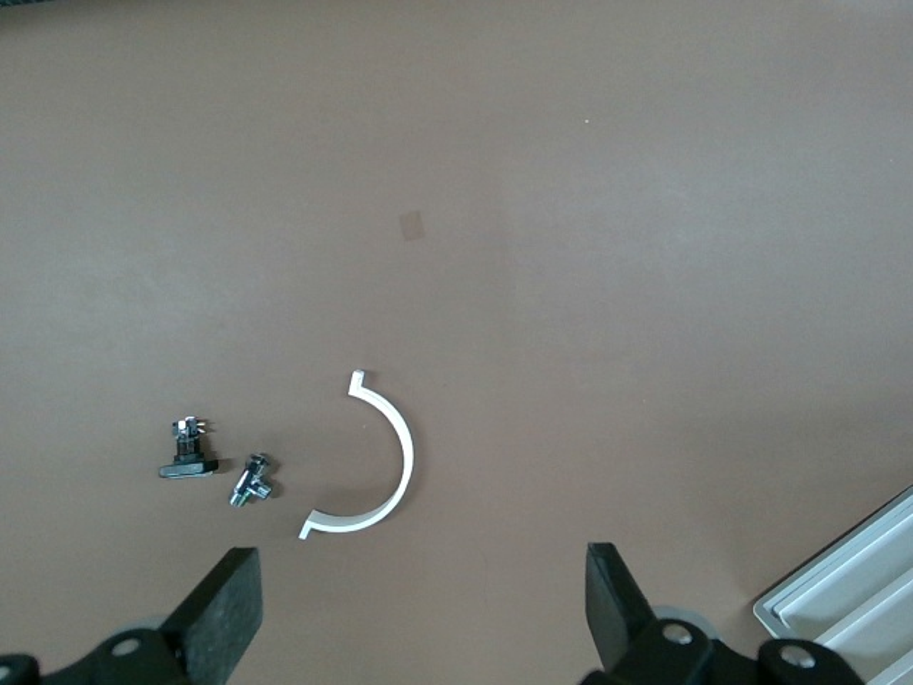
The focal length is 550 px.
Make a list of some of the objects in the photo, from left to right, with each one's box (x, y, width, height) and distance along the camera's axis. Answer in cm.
silver metal fitting: [230, 454, 42, 54], 60.7 cm
white curved plastic part: [300, 370, 114, 169], 61.2 cm
white plastic tray: [755, 488, 158, 197], 57.3 cm

